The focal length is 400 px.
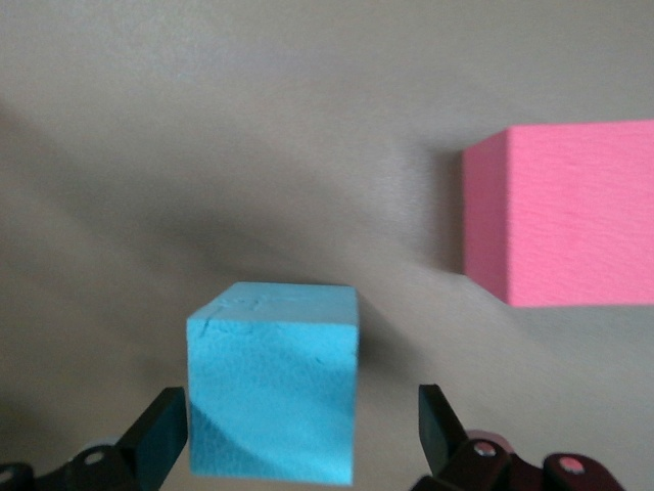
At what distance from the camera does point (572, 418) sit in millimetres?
186

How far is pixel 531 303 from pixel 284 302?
0.287 ft

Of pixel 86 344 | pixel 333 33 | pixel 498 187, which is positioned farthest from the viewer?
pixel 86 344

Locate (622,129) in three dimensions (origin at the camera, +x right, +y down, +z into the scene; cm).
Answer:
(9.2, -3.7, 12.3)

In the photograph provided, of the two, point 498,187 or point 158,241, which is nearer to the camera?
point 498,187

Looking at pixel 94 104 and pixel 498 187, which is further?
pixel 94 104

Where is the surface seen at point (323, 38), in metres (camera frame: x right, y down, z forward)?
(-0.003, -0.095, 0.178)

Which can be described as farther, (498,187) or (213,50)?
(213,50)

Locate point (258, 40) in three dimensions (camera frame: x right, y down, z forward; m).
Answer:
(-0.033, -0.095, 0.180)

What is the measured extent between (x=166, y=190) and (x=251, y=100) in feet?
0.20

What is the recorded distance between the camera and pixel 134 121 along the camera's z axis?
188 millimetres

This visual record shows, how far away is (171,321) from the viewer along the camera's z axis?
0.20m

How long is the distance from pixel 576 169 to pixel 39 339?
0.825 feet

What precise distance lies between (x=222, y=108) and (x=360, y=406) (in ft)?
0.52

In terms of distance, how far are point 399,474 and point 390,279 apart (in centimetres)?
9.7

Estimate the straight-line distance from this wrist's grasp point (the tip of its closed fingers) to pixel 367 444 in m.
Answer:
0.06

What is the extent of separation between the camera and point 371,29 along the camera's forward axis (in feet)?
0.58

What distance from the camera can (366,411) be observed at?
0.19 m

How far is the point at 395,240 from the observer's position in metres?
0.18

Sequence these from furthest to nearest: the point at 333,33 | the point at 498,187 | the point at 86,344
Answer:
the point at 86,344
the point at 333,33
the point at 498,187

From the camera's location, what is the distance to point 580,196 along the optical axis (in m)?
0.13

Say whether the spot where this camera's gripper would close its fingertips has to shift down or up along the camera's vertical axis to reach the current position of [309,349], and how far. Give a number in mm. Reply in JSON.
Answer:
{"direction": "up", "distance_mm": 27}

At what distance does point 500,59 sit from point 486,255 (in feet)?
0.29

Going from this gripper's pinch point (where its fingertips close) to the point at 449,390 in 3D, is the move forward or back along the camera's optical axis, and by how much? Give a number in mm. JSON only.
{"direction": "forward", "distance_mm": 25}

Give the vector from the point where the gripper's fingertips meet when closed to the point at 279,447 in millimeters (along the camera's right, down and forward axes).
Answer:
(-6, 6, -34)

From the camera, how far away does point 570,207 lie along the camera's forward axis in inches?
4.97

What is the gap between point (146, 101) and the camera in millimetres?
187
